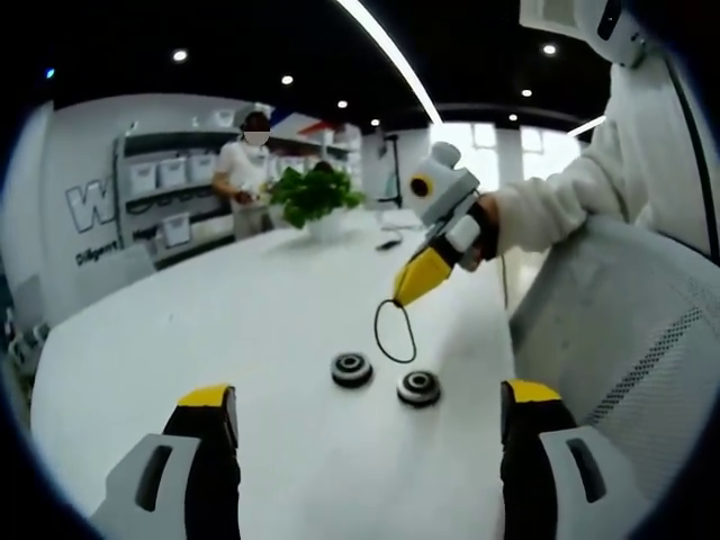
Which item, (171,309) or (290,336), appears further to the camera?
(171,309)

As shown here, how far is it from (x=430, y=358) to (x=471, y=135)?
5515mm

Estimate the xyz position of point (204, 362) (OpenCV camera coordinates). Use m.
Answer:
(-0.222, 0.120, 0.261)

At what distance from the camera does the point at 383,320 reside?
355 mm

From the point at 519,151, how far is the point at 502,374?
18.185 feet

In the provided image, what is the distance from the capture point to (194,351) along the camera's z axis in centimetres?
28.1

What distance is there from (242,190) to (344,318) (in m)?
1.411

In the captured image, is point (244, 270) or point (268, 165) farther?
point (268, 165)

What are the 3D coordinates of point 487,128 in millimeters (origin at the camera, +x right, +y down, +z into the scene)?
(2666, -3204, 3974)

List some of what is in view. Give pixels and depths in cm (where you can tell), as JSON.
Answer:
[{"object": "person", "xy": [249, 169], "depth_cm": 139.4}, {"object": "ring", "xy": [376, 332]}]

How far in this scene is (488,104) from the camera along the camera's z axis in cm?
308.5

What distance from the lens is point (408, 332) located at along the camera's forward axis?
318 millimetres

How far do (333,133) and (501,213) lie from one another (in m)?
4.382

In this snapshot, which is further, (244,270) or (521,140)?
(521,140)

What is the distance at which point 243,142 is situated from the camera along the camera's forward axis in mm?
1349

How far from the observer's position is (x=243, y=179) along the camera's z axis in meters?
1.391

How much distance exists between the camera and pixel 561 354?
199 millimetres

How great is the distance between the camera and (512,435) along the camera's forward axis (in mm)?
62
